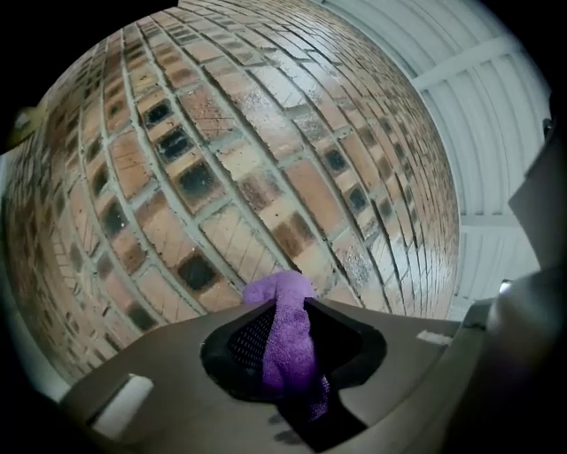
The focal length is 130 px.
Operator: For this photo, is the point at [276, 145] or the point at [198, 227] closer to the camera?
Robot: the point at [198, 227]
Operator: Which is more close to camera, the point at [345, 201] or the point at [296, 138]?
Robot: the point at [296, 138]
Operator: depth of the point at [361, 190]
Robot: 20.9 centimeters
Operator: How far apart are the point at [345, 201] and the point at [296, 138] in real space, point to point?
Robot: 12.0 centimeters
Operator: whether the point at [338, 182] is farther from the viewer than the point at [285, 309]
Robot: yes
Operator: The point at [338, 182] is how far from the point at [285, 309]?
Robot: 18.5 centimeters
